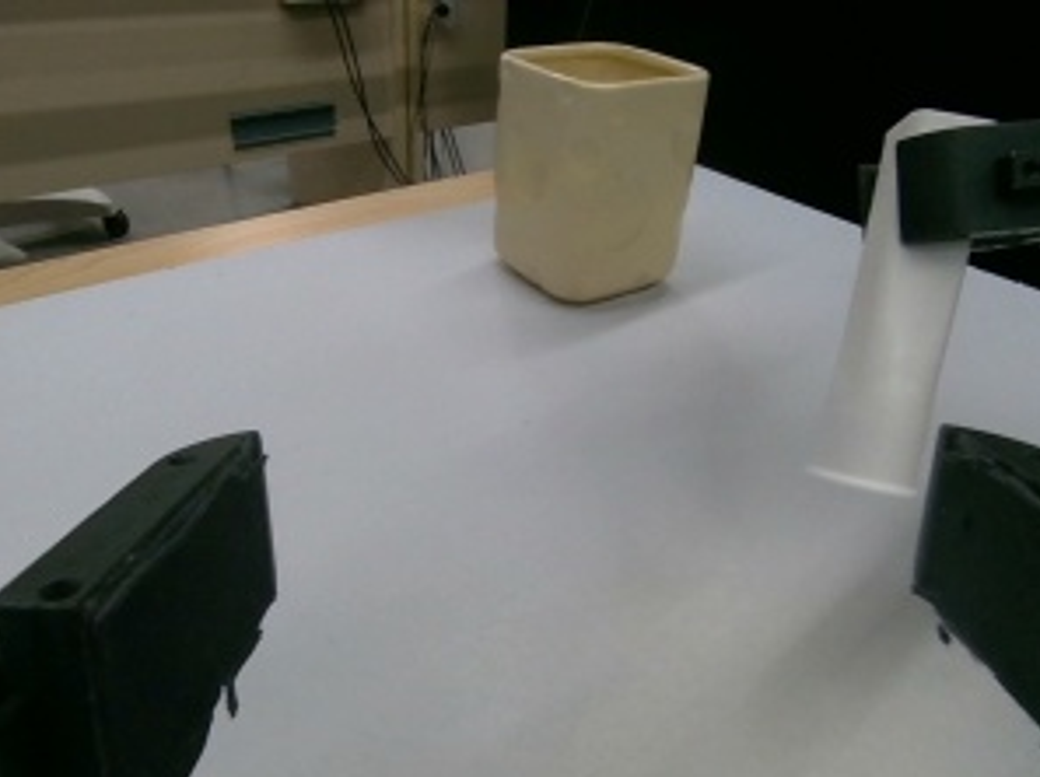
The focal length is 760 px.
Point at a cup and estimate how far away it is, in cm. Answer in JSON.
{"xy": [600, 103], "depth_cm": 32.7}
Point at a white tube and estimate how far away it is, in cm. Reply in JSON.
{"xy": [912, 274], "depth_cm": 17.3}
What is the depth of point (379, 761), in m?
0.190
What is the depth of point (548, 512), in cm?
26.7
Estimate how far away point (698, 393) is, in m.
0.334
